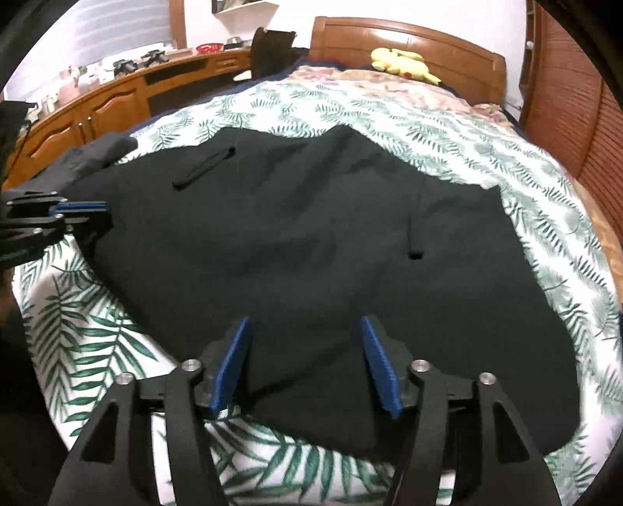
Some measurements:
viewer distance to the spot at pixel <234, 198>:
18.7 cm.
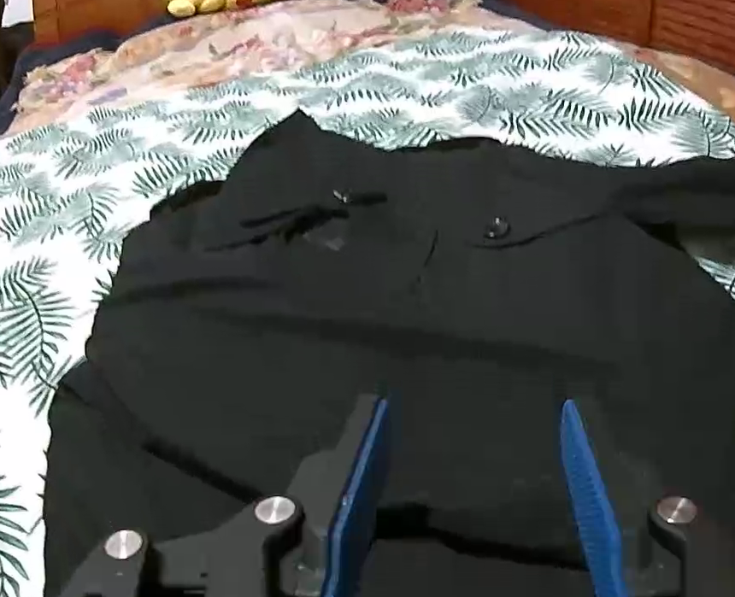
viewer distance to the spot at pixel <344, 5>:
133.1 cm.
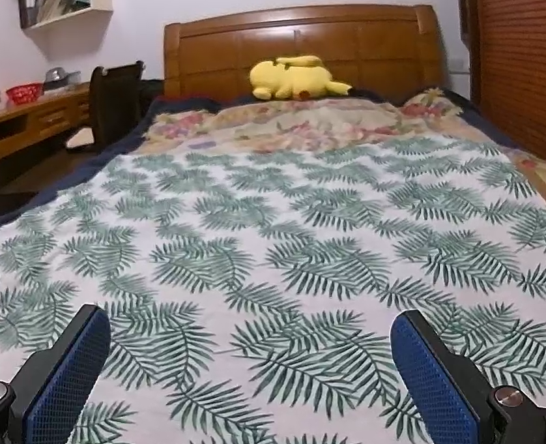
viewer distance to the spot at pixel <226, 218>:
79.8 cm.
